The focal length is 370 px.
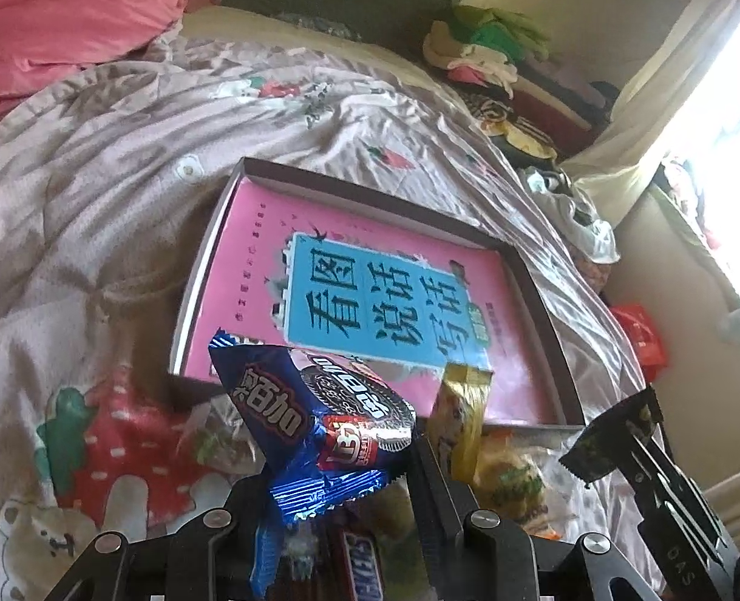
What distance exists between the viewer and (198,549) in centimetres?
5.6

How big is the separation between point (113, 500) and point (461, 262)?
0.356 m

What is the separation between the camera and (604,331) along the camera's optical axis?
42.3 cm

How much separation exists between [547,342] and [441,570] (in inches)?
12.01

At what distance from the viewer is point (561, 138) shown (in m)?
1.549

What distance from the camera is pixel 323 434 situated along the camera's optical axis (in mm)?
82

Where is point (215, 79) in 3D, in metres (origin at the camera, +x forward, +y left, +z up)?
(0.447, 0.218, 0.333)

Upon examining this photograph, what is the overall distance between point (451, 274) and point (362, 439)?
28.4cm

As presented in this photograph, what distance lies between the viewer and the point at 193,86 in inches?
16.05

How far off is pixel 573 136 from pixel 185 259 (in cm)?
190.2

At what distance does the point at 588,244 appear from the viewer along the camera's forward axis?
120.9cm

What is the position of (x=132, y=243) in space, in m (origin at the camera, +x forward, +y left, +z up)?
(0.221, 0.163, 0.045)

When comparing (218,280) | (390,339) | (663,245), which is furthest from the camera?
(663,245)

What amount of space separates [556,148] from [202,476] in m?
1.935

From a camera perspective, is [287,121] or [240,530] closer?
[240,530]

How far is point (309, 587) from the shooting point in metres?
0.133

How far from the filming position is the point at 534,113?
149.2cm

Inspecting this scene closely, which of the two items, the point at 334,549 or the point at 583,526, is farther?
the point at 583,526

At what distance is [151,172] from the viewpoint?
0.857 ft

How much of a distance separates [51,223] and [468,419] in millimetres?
307

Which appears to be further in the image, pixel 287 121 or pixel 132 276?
pixel 287 121

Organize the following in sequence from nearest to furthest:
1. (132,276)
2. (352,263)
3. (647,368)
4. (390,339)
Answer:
1. (132,276)
2. (390,339)
3. (352,263)
4. (647,368)

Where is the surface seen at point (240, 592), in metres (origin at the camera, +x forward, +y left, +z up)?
(0.053, 0.025, -0.056)
